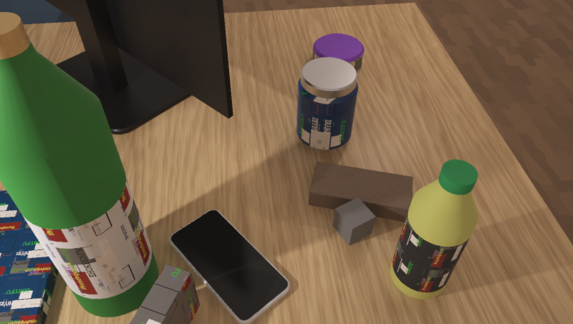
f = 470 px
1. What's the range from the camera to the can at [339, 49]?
77.2 cm
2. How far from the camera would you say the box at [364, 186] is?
58.0 cm
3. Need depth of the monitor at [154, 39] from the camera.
60.2 cm
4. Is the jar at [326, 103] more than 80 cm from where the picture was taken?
No
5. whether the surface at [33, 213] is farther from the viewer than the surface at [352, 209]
No
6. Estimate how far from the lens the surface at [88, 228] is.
38.4 cm
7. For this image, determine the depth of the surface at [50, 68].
32.0 cm
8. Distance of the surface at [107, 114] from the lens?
69.1 cm
